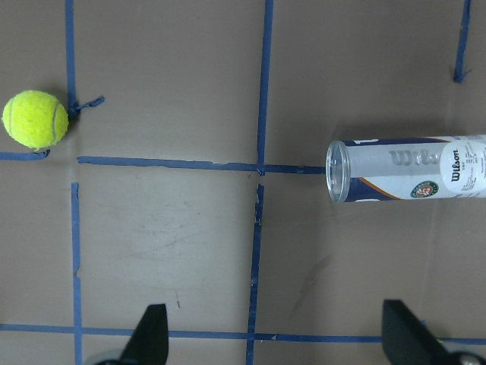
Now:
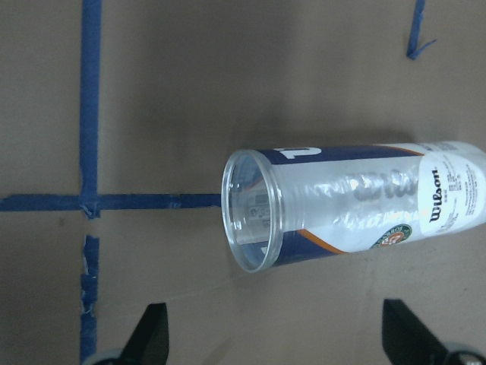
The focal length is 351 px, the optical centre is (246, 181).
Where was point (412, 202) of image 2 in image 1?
[435, 168]
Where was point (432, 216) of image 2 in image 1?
[453, 178]
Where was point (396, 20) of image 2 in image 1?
[442, 59]
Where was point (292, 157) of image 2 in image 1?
[359, 142]
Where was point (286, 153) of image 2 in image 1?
[357, 141]
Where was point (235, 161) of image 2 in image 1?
[332, 149]
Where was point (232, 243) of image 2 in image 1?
[330, 192]
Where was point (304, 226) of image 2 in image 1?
[361, 176]
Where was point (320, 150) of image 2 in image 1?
[377, 140]
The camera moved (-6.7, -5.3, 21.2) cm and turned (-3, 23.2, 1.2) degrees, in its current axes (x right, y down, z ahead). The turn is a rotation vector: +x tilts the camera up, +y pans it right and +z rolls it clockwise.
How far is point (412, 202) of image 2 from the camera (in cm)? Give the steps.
Same point in image 1: (435, 168)
Lens distortion: small
With the camera's turn undone = (435, 168) rotated by (3, -23.2, -1.2) degrees = (277, 150)
Parallax in x = 277 − 412 = -135 px
Pixels from centre = 277 − 246 = 31 px
Depth = (focal length × move right − pixels from centre × move ahead) ÷ parallax = (351 × (-6.7) − 31 × 21.2) ÷ (-135) = (-2351.7 − 657.2) ÷ (-135) = -3008.9 ÷ (-135) = 22.3 cm
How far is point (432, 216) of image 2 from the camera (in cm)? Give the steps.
Same point in image 1: (453, 178)
Lens distortion: small
With the camera's turn undone = (453, 178) rotated by (3, -23.2, -1.2) degrees = (291, 159)
Parallax in x = 291 − 432 = -141 px
Pixels from centre = 291 − 246 = 45 px
Depth = (focal length × move right − pixels from centre × move ahead) ÷ parallax = (351 × (-6.7) − 45 × 21.2) ÷ (-141) = (-2351.7 − 954) ÷ (-141) = -3305.7 ÷ (-141) = 23.4 cm
